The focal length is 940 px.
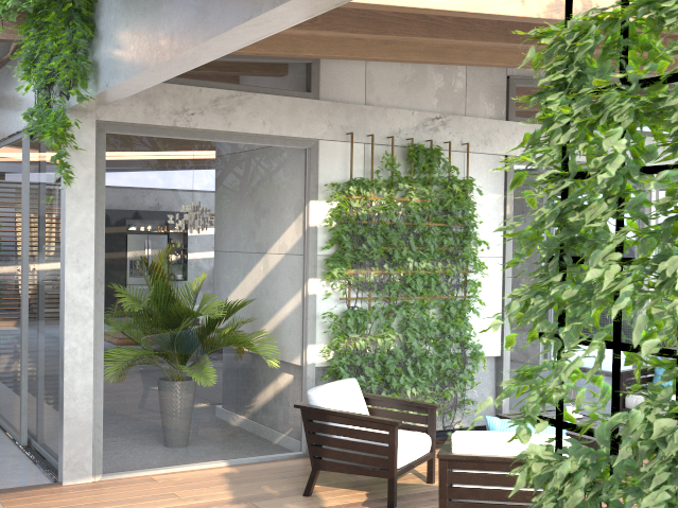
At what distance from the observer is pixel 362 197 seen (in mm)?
7948

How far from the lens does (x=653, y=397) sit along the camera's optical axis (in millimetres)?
2104

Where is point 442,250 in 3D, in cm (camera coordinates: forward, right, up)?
(835, 93, 3)

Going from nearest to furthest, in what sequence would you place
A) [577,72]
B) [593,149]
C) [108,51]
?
1. [593,149]
2. [577,72]
3. [108,51]

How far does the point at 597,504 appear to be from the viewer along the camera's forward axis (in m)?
2.28

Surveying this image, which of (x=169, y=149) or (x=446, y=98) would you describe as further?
(x=446, y=98)

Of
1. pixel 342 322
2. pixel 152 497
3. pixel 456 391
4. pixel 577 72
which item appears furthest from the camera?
pixel 456 391

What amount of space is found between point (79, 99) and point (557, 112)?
14.7 ft

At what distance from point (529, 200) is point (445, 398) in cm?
617

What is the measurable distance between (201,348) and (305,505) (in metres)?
1.67

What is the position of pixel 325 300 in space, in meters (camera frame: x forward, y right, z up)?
(7.97, -0.11, -0.39)

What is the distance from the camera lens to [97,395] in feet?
23.2

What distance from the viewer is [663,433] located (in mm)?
2004

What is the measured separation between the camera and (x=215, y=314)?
7.53 m

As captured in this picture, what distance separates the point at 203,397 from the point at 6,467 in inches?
65.0

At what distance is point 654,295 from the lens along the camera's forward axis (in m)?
2.11

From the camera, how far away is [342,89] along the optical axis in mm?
8005

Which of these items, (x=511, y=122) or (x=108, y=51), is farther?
(x=511, y=122)

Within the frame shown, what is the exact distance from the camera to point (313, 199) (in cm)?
787

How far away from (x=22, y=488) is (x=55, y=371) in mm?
1049

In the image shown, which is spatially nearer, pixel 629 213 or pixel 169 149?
pixel 629 213

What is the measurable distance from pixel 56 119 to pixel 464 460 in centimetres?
360

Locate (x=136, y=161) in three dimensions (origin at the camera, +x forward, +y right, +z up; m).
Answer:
(7.22, -1.51, 0.69)
